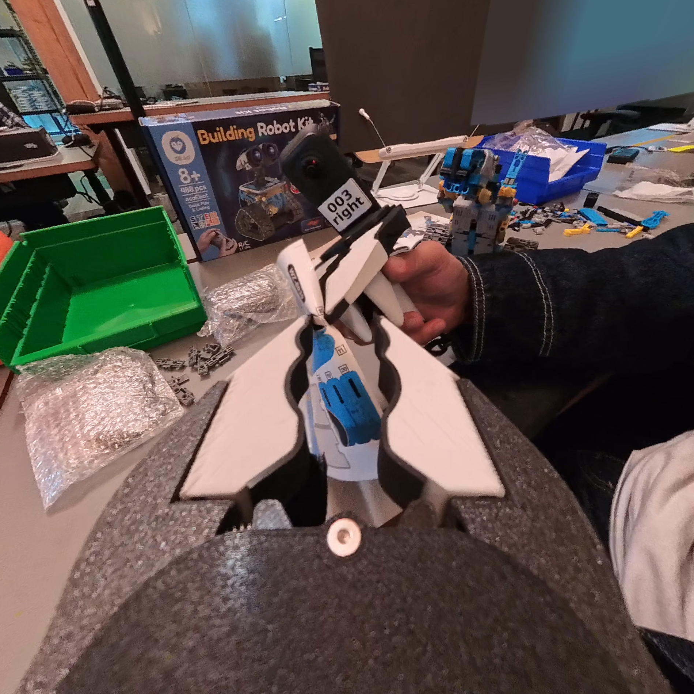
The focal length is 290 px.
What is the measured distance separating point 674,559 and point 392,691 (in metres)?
0.323

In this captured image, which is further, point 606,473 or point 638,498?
point 606,473

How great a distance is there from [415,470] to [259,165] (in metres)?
0.606

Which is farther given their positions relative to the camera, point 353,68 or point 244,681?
point 353,68

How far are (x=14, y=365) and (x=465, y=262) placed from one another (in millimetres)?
485

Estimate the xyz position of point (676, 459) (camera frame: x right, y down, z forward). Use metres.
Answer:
(0.298, 0.102, 0.265)

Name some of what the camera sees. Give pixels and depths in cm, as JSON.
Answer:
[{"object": "green bin", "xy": [92, 292], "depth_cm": 52.1}, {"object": "dark blue robot kit box", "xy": [240, 178], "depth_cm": 52.6}, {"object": "blue bin", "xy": [544, 163], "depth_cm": 65.0}, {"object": "white sticker sheet", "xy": [346, 405], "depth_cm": 15.2}]

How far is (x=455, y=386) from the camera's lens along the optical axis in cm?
9.1

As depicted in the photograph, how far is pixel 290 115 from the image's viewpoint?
0.503 metres

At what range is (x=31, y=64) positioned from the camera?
3618mm

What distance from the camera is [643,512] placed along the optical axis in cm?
24.7

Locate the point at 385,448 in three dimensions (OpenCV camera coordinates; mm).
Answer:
(9, 25, 72)

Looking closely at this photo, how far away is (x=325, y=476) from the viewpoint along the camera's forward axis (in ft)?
0.848

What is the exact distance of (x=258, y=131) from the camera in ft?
1.623

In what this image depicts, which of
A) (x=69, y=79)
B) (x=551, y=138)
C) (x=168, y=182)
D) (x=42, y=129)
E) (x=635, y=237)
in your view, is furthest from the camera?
(x=69, y=79)

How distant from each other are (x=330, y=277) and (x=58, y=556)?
30.2 centimetres

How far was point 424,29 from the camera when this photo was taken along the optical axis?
59.2 cm

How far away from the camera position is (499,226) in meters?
0.366
